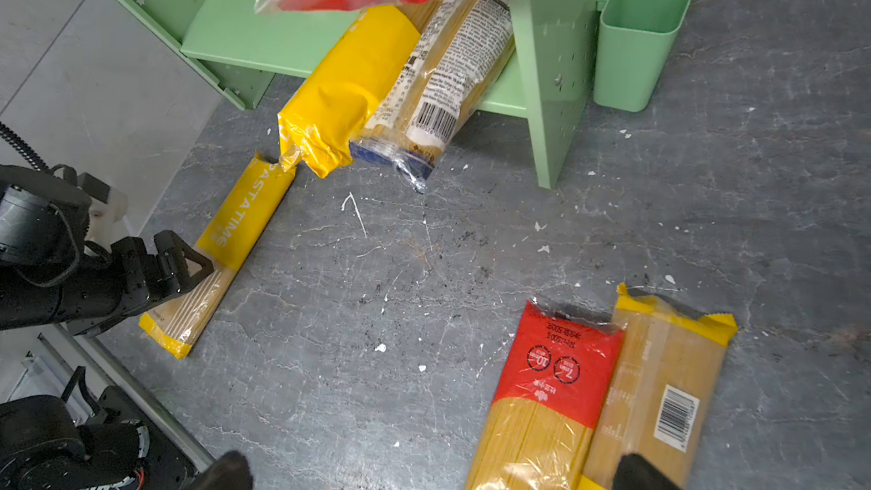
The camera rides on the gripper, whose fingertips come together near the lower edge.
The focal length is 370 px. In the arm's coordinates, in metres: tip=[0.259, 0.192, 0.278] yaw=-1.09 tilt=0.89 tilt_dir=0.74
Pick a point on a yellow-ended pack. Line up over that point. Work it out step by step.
Yellow-ended pack: at (673, 351)
Where the gripper would land: (527, 436)
Error right in the image ≈ 0.116 m
Error up in the image ≈ 0.059 m
Image right, in the arm's axes = (cos(yaw), sin(yaw)) = (cos(-1.09), sin(-1.09)) = (0.462, -0.887)
Image up, in the arm's axes = (-sin(yaw), cos(yaw)) = (0.887, 0.462)
Move = error right × image right + error up × image up = 0.116 × (0.462, -0.887) + 0.059 × (0.887, 0.462) = (0.106, -0.076) m
Target = tip + move = (0.259, 0.192) + (0.106, -0.076) = (0.365, 0.116) m
Distance to move = √(0.106² + (-0.076)²) = 0.130 m
Lined up already (within 0.02 m)? 0.130 ≥ 0.02, so no
